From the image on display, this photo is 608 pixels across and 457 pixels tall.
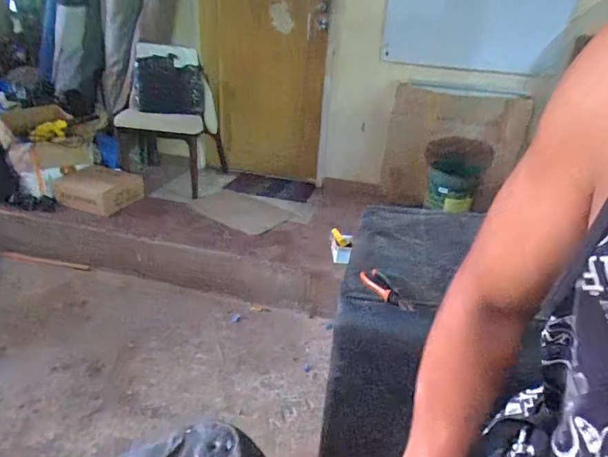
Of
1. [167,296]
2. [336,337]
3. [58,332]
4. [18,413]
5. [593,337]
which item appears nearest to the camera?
[593,337]

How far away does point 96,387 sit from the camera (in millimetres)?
1514

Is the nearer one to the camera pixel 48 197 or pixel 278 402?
pixel 278 402

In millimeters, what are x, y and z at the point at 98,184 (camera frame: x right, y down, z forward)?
(-1244, -266, 2488)

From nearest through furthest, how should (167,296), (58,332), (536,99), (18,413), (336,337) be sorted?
(336,337)
(18,413)
(58,332)
(167,296)
(536,99)

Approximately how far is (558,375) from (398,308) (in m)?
0.512

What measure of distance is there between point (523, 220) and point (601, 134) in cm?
8.9

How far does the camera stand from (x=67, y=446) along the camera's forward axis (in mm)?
1314

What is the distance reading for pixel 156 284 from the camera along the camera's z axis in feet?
6.893

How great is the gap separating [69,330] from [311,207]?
142.3cm

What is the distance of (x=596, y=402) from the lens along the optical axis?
288 mm

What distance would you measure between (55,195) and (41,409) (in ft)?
4.608

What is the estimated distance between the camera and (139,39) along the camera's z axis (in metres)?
2.210

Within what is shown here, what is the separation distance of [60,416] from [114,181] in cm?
154.9

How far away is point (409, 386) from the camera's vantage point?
96.4cm

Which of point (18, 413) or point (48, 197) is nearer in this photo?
point (18, 413)

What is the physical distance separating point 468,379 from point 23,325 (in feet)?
6.217

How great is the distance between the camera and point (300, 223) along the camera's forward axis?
2319 mm

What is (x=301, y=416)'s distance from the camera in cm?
146.8

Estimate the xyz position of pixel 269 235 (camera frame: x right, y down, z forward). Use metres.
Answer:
(-0.183, 0.038, 2.153)

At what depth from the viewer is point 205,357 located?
5.616 feet

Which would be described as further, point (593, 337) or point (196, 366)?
point (196, 366)

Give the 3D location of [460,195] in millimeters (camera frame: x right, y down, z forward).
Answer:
(886, -186, 2326)
